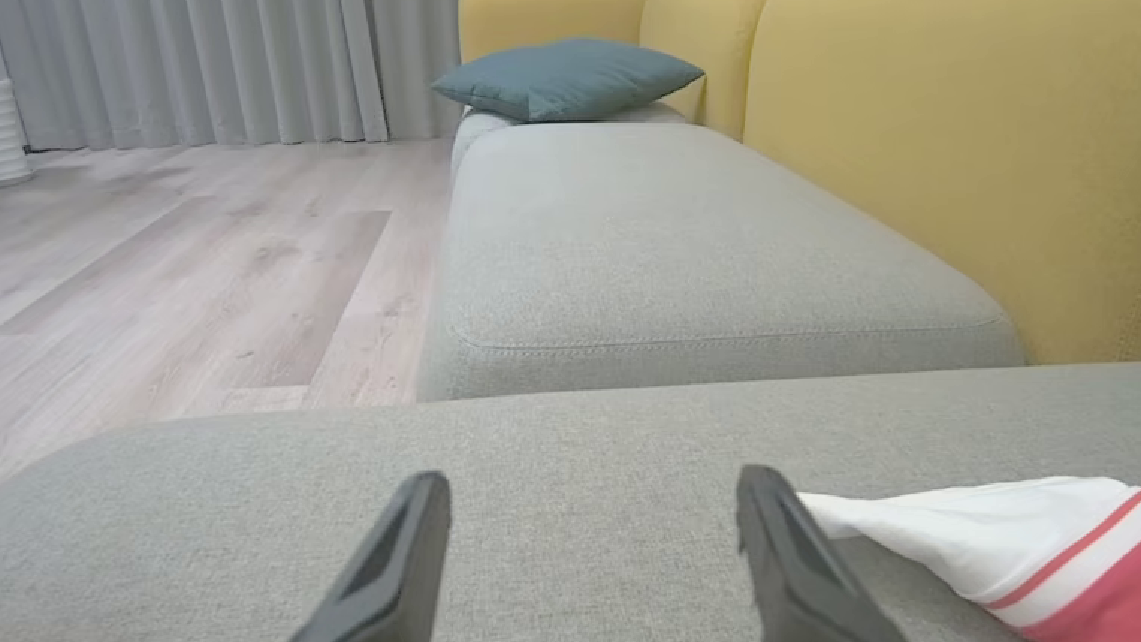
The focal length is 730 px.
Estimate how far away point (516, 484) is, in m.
0.361
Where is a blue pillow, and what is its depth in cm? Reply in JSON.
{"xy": [571, 80], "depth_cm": 159.0}
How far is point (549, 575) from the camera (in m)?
0.301
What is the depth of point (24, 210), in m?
2.389
